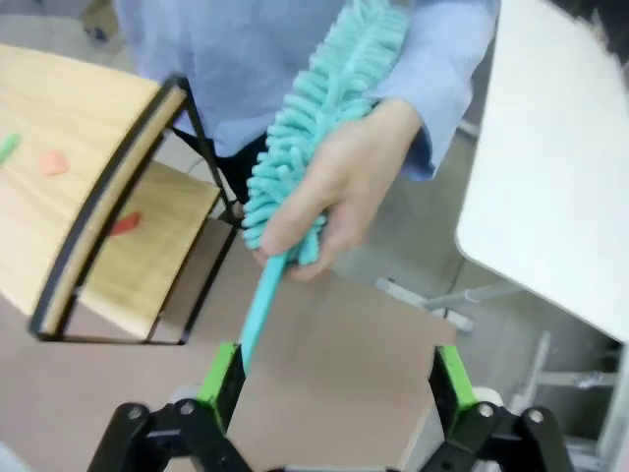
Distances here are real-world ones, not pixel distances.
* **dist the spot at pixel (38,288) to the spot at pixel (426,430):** 151.8 centimeters.
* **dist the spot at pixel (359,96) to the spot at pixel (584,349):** 205.4 centimeters.
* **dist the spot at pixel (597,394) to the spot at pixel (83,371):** 232.1 centimeters.
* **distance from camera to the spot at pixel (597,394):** 143.4 centimeters.
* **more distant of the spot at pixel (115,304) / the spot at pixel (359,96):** The spot at pixel (115,304).
